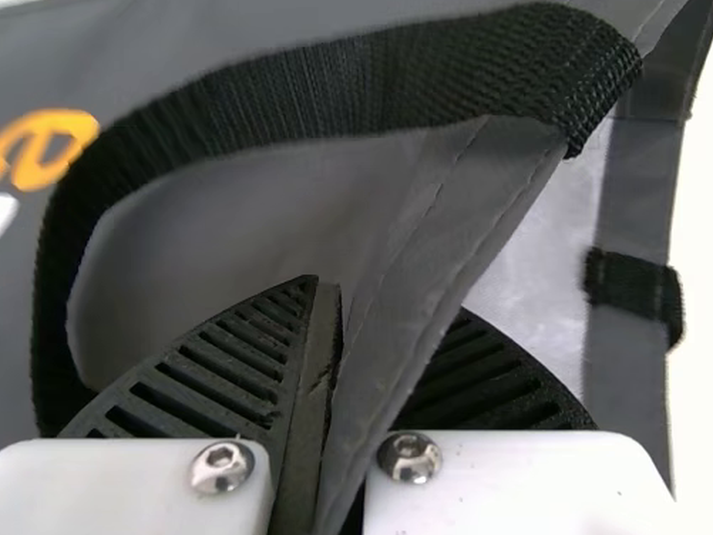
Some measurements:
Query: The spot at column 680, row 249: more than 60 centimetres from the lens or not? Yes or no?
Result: No
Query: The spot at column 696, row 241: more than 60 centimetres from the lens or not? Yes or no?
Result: No
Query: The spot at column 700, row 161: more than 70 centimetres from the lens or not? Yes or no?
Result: No
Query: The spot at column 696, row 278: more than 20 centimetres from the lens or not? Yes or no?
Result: Yes
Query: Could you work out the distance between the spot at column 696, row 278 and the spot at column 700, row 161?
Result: approx 0.085 metres
